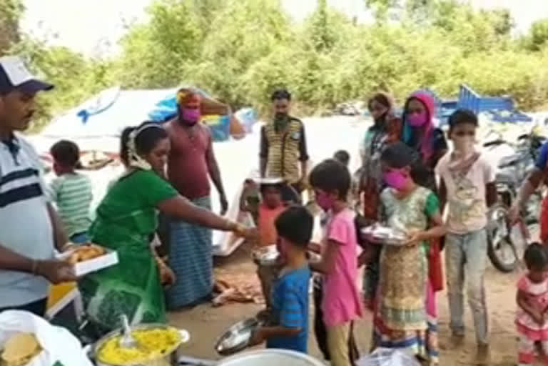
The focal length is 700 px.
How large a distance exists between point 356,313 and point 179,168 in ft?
6.53

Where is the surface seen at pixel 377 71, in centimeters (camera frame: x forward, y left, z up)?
(1484, -219, 234)

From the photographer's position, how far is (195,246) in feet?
16.0

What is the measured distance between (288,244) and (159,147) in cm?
62

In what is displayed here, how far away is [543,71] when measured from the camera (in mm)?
13977

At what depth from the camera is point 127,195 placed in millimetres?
2584

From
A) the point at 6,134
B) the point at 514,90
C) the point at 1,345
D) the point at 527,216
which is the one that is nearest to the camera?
the point at 1,345

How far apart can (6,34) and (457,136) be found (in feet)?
41.1

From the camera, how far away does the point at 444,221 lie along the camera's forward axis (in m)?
3.63

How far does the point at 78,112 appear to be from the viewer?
10312mm

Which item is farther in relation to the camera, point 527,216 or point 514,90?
point 514,90

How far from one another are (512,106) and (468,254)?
8.14 meters

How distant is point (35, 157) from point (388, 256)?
165cm

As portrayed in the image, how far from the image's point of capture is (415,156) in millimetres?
3539

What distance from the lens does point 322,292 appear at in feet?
10.5

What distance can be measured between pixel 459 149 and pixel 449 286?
2.64 ft

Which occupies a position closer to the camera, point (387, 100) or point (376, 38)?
point (387, 100)

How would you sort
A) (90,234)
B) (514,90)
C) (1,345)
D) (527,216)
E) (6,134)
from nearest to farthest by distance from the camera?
1. (1,345)
2. (6,134)
3. (90,234)
4. (527,216)
5. (514,90)

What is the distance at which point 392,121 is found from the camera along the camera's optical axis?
433 centimetres

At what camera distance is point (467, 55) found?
15.8 m

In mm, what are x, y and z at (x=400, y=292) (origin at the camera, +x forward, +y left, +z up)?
(3244, -583, -504)

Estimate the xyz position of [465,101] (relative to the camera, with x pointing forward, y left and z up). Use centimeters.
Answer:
(1093, -297, 127)

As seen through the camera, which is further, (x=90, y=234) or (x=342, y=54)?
(x=342, y=54)
